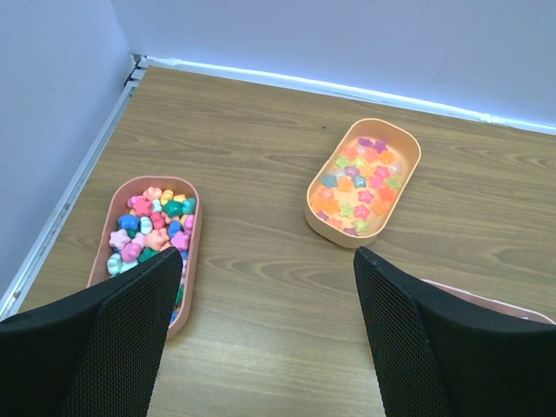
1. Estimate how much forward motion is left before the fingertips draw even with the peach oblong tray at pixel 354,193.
roughly 23.6 cm
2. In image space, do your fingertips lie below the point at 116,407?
no
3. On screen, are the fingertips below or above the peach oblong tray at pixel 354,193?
below
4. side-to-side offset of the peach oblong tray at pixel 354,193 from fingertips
right 10.7 cm
